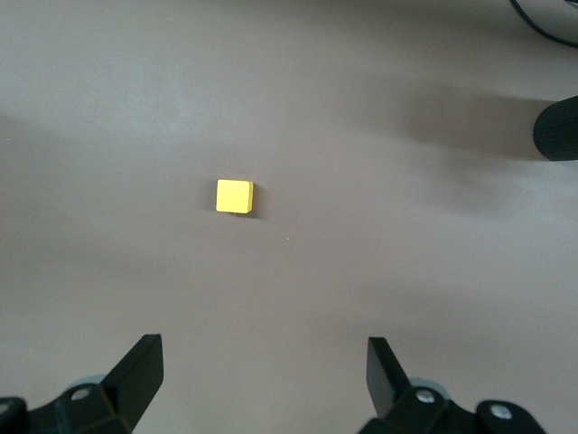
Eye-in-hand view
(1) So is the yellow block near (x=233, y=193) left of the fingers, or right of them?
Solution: Going by the photo, left.
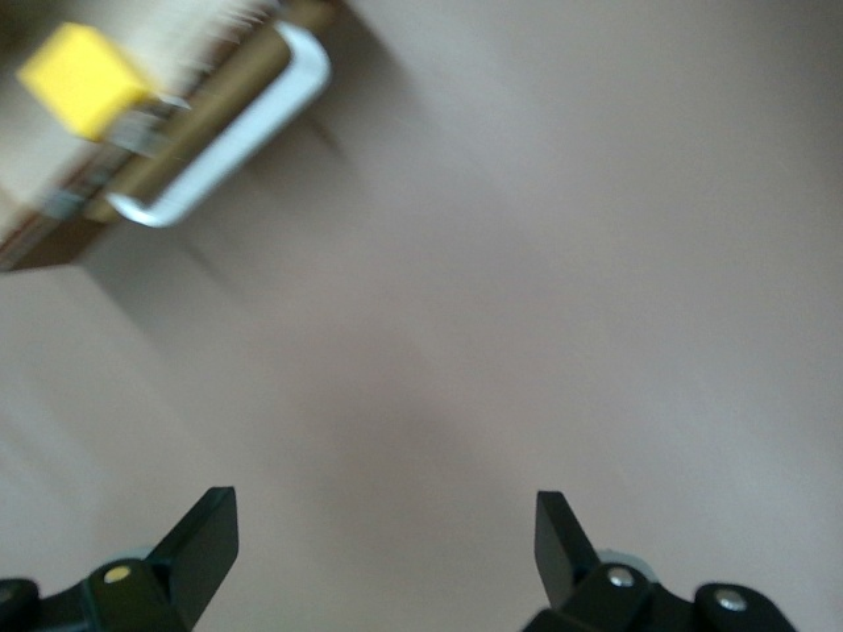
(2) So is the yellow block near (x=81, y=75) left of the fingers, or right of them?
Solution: Going by the photo, left.
